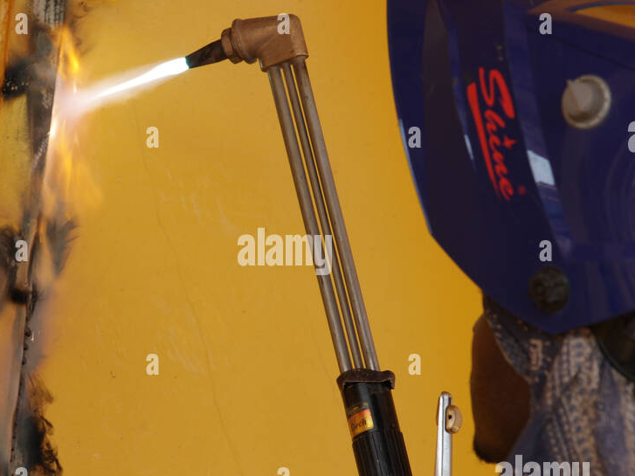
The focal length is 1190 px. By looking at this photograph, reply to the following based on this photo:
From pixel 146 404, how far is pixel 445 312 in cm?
57

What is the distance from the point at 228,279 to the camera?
1.64 m

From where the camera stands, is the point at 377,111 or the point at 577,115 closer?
the point at 577,115

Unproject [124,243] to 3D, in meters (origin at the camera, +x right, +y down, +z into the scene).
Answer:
(-0.25, 0.01, 1.52)

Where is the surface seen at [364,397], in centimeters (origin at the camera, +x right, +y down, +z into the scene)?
(4, 15, 112)

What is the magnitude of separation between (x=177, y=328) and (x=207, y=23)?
0.41m

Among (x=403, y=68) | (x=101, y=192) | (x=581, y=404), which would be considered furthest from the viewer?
(x=101, y=192)

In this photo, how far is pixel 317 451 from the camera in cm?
174

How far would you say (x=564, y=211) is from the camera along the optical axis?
0.94 m

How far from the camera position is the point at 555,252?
0.94m

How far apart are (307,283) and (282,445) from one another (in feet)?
0.78

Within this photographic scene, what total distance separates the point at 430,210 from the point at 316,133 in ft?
0.58

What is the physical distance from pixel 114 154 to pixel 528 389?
2.30 ft

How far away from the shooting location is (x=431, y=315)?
189 cm

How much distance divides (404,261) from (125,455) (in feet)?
1.82

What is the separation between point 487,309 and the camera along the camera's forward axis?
3.37 ft

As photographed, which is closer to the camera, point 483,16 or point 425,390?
point 483,16

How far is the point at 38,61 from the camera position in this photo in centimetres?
139

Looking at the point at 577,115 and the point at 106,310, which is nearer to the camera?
the point at 577,115

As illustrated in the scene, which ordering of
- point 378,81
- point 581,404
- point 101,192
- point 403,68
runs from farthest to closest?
point 378,81, point 101,192, point 403,68, point 581,404

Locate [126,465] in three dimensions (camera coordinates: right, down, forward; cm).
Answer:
(-25, 30, 153)

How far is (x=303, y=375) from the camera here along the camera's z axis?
1.72 m

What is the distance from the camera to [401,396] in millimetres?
1841
